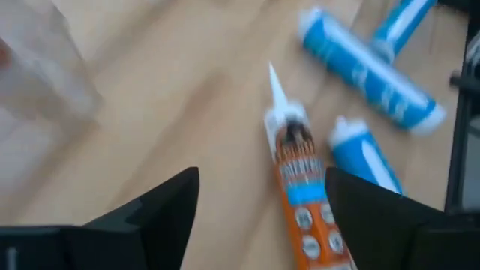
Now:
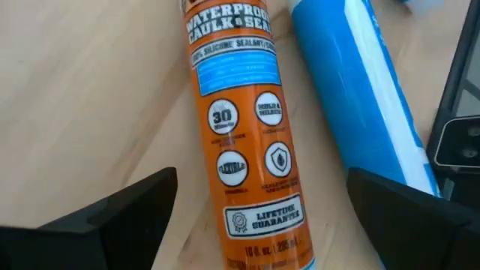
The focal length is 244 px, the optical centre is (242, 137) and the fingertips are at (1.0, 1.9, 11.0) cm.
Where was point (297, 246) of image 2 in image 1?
out of view
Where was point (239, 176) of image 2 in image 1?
[316, 253]
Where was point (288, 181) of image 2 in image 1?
[343, 256]
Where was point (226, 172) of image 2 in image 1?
[308, 249]
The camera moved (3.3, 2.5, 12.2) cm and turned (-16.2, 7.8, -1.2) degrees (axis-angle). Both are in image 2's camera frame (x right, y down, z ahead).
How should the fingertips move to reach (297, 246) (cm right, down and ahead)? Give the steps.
In image 1: out of view, so can't triangulate
Estimated depth ≈ 11.3 cm
Right of the camera = (x − centre x) × depth / focal length = (297 − 242) × 11.3 / 244 = 2.5 cm
Down from the camera = (y − centre y) × depth / focal length = (246 − 137) × 11.3 / 244 = 5.0 cm
From the fingertips = (right, down, depth) − fingertips = (2.5, 5.0, 11.3) − (1.0, 1.9, 11.0) = (1.5, 3.1, 0.3) cm
Would closing now pinch that exact spot? no
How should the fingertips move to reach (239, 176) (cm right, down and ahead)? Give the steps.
In image 1: (316, 253)
Lens distortion: small
Without the rotation = (316, 253) rotated by (16.2, -7.8, 1.2) degrees = (275, 176)
Parallax in x = 275 − 239 = 36 px
Pixels from centre = 275 − 242 = 33 px
Depth = (focal length × move right − pixels from centre × move ahead) / parallax = (244 × 3.3 − 33 × 12.2) / 36 = (805.2 − 402.6) / 36 = 402.6 / 36 = 11.2 cm
Right of the camera = (x − centre x) × depth / focal length = (239 − 242) × 11.2 / 244 = -0.1 cm
Down from the camera = (y − centre y) × depth / focal length = (176 − 137) × 11.2 / 244 = 1.8 cm
From the fingertips = (right, down, depth) − fingertips = (-0.1, 1.8, 11.2) − (1.0, 1.9, 11.0) = (-1.1, -0.1, 0.2) cm
Would closing now pinch that exact spot? yes
